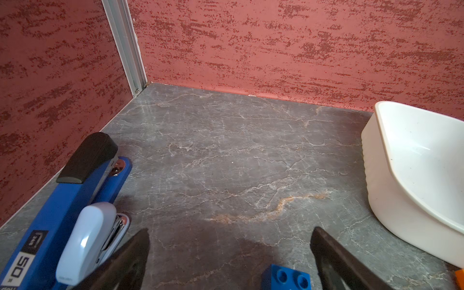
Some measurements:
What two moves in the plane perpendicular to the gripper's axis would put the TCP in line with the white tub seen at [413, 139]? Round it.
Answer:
Move 14 in to the right and 2 in down.
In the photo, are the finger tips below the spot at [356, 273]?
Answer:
No.
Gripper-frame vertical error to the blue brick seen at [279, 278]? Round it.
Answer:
Move 2 in down.
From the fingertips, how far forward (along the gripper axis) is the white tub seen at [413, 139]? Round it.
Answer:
Looks like 9 in.
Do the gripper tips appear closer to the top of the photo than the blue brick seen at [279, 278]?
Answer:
Yes.
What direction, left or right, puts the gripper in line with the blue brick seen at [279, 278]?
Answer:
Pretty sure it's right.
